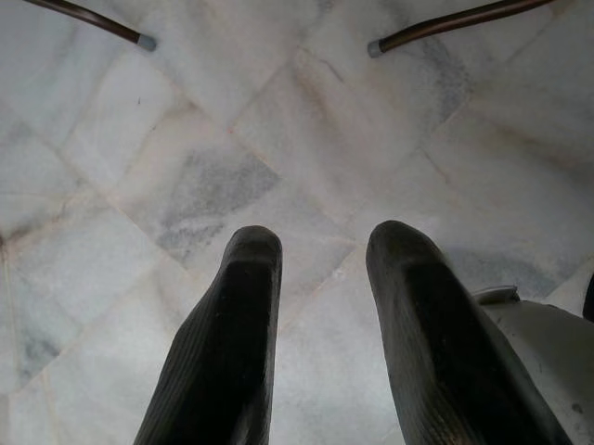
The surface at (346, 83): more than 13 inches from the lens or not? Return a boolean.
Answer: True
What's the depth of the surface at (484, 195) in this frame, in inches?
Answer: I'd say 24.6 inches.
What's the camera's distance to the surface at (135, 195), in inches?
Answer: I'd estimate 28.1 inches.
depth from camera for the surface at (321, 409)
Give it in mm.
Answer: Its depth is about 658 millimetres.
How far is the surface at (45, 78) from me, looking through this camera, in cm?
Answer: It's 76.0 centimetres away.
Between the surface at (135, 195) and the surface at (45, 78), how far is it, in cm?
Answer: About 31.8 centimetres apart.
